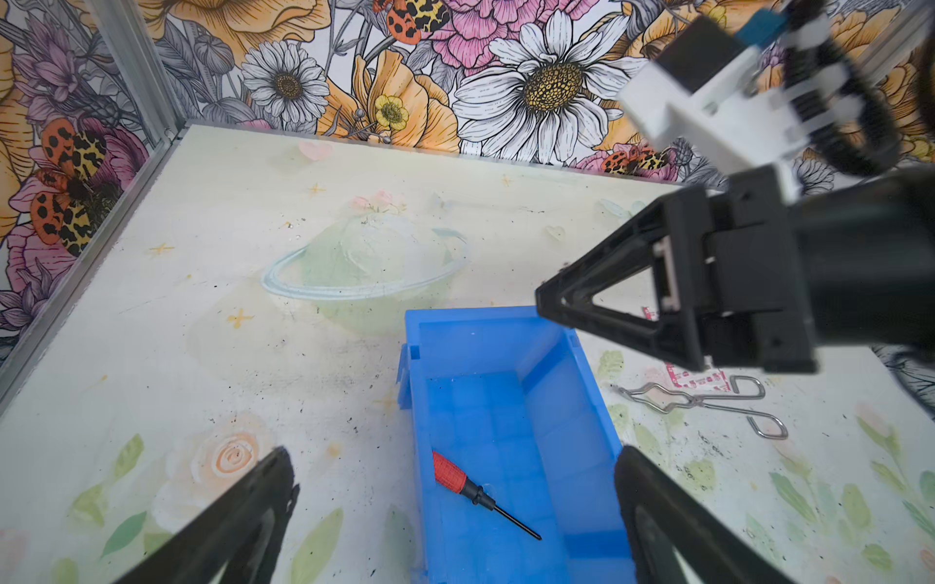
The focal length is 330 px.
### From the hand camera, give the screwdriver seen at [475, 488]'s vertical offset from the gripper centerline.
That's 198 millimetres down, gripper frame.

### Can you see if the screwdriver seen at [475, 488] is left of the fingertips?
nope

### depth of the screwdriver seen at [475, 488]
That's 293 millimetres.

